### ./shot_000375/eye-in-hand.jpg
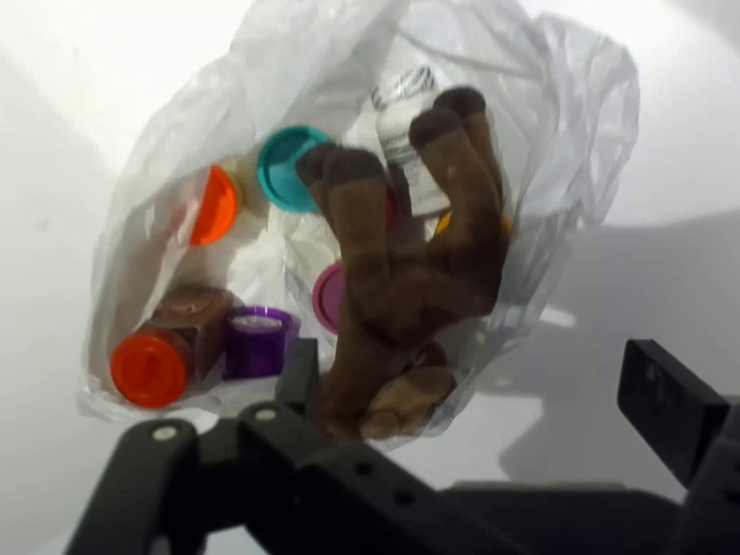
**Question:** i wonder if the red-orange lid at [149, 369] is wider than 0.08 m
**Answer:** no

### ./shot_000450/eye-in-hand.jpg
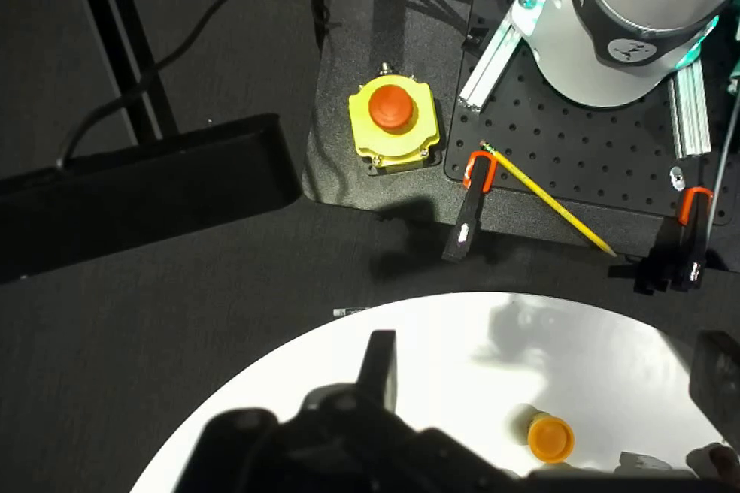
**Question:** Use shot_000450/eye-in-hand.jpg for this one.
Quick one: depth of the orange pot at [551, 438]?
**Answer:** Looks like 0.613 m.

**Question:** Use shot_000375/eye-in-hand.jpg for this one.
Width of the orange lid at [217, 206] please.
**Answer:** Best guess: 0.023 m.

